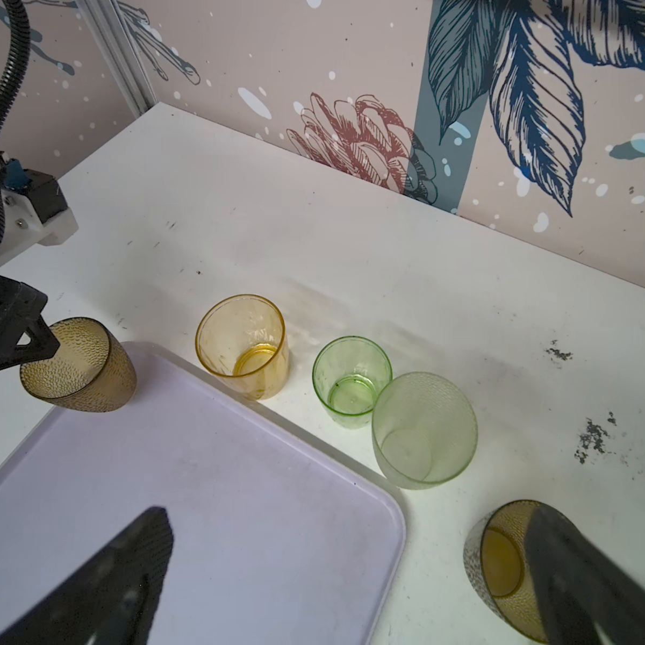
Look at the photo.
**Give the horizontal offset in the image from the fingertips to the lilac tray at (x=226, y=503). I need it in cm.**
For the lilac tray at (x=226, y=503): 11.6 centimetres left.

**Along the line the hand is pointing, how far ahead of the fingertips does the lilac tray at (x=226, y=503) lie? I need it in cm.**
17.6 centimetres forward.

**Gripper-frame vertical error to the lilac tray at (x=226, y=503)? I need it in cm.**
It's 22.0 centimetres down in the gripper's frame.

